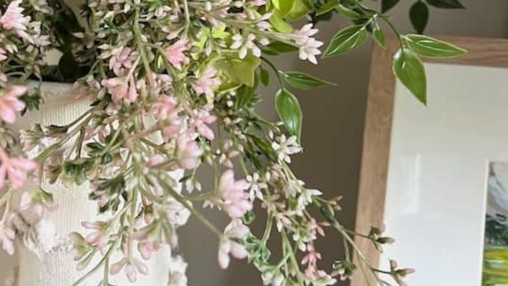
The camera is separated from the green leaf @ <432, 47> by 69cm.
Physically, the green leaf @ <432, 47> is about 4cm in length.
